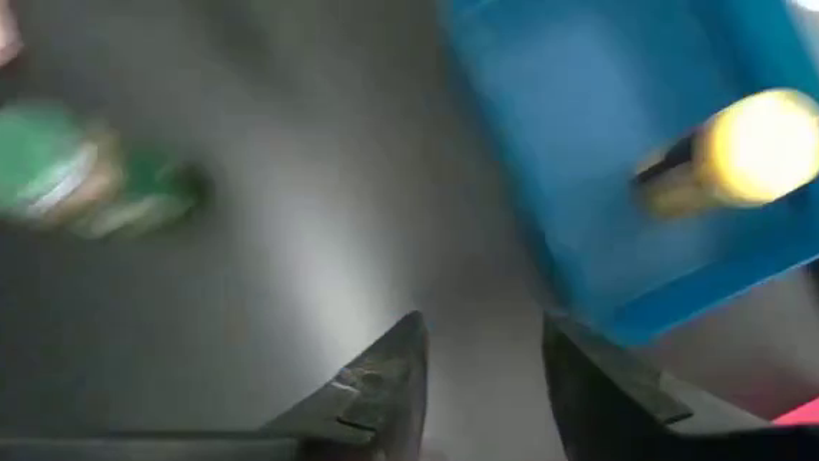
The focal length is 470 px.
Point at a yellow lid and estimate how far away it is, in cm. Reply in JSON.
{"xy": [763, 150], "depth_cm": 21.7}
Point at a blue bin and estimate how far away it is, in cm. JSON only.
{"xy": [598, 76], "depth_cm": 33.1}
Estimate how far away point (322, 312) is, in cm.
32.0
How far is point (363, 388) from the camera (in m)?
0.07
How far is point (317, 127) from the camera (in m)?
0.33
